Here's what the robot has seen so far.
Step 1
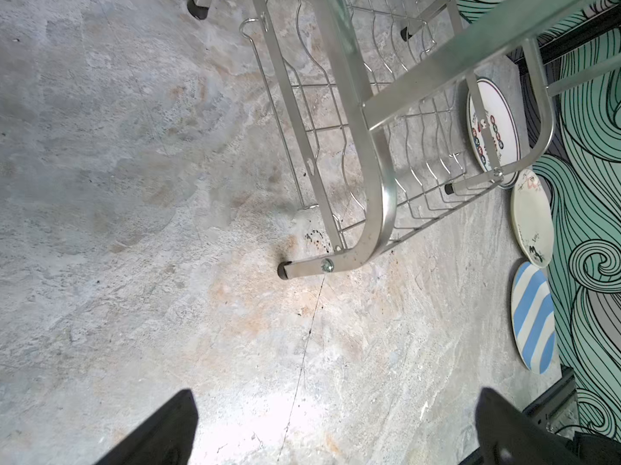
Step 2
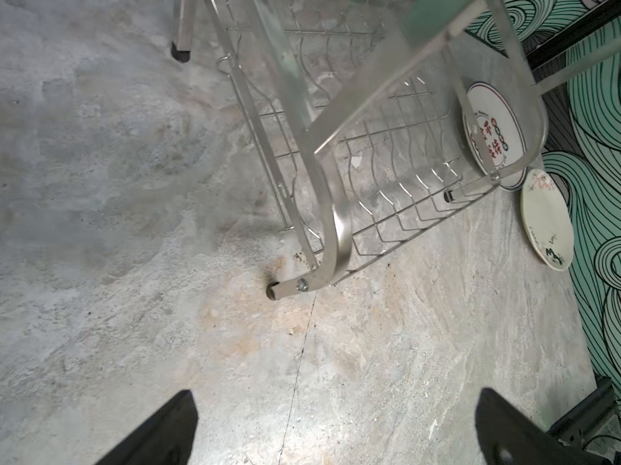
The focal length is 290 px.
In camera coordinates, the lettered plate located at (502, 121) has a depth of 54.7 cm.
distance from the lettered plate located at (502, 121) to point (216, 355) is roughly 62.6 cm
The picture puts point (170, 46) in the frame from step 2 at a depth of 28.4 cm.
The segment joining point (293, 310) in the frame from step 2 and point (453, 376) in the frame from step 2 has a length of 24.2 cm.
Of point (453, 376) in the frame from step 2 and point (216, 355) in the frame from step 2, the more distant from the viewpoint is point (453, 376) in the frame from step 2.
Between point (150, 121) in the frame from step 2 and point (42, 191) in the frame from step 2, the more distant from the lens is point (150, 121) in the frame from step 2.
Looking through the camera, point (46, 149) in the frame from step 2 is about 22.7 cm away.
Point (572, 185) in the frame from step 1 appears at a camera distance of 64.7 cm.
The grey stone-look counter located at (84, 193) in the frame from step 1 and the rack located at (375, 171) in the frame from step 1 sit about 19.0 cm from each other.
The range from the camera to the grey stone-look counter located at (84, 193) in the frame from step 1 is 20.5 cm.
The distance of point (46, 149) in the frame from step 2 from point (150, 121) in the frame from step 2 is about 7.1 cm.
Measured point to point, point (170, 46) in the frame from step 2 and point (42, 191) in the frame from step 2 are 15.9 cm apart.
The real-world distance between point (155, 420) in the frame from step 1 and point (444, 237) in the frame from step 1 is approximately 42.0 cm.
